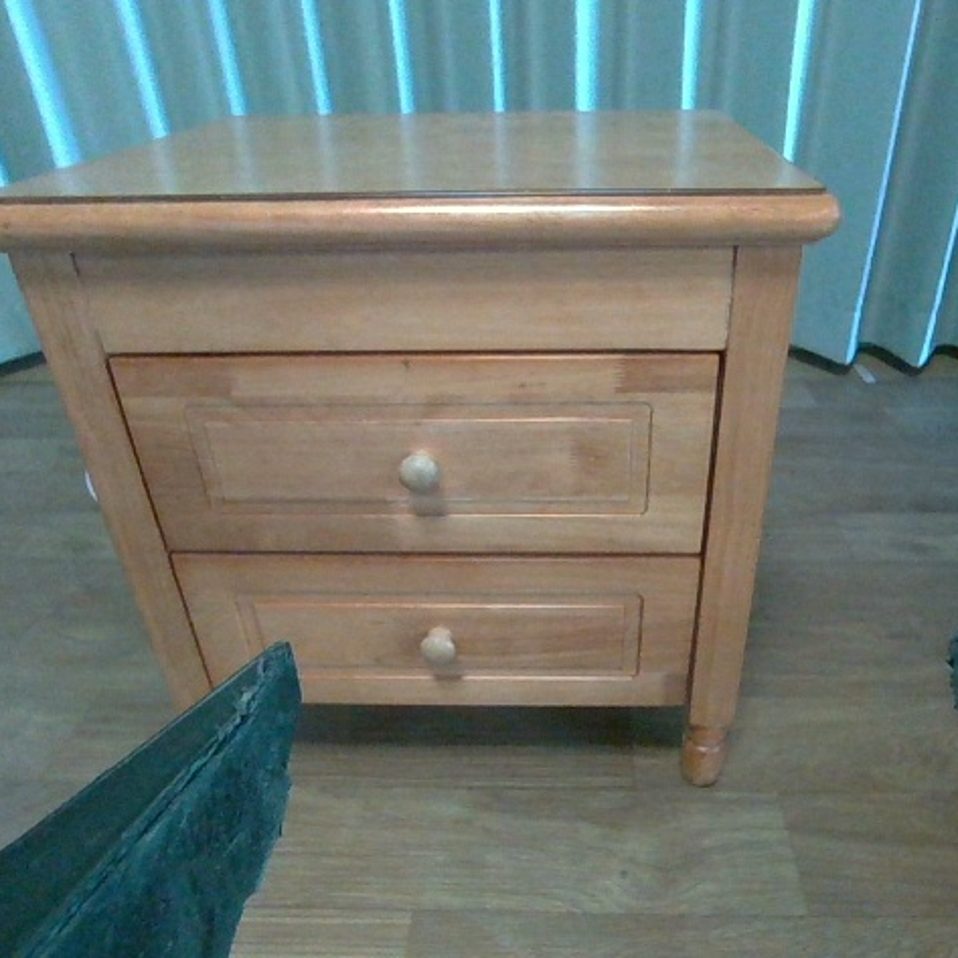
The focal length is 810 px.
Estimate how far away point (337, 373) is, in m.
0.480
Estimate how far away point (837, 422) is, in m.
1.277
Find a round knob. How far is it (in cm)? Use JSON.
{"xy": [418, 470], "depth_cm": 49.9}
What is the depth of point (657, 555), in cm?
54.4
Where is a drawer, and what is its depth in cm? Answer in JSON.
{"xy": [369, 452], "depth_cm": 50.7}
